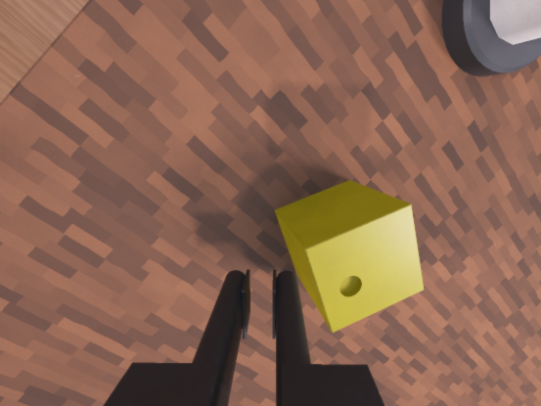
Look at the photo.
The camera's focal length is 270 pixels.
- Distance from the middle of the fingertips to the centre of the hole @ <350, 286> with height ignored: 6 cm
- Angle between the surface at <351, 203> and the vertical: 0°
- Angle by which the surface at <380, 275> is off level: 0°
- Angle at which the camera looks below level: 70°
